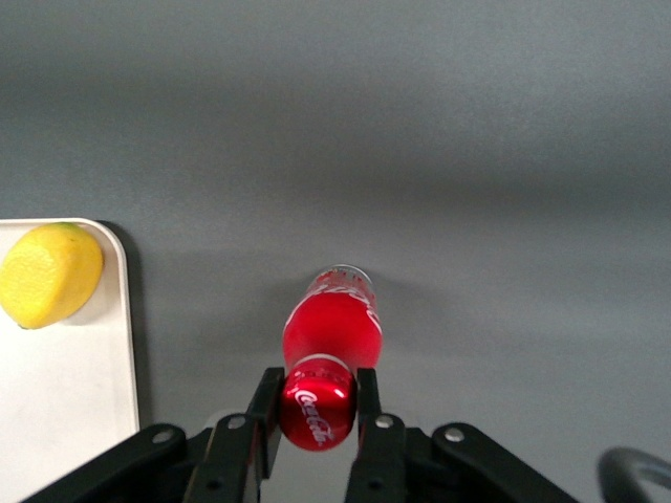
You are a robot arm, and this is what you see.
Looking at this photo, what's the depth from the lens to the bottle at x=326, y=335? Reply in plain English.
Relative to the camera, the bottle at x=326, y=335 sits at a depth of 165mm.
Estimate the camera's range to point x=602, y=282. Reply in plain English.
The camera is separated from point x=602, y=282 by 310mm.
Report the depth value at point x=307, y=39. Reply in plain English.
From the look of it, point x=307, y=39 is 296mm from the camera.
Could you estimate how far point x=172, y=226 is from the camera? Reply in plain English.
In camera coordinates, point x=172, y=226 has a depth of 311mm.
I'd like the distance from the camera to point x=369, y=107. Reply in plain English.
Along the camera's viewing axis, point x=369, y=107 is 300mm out.
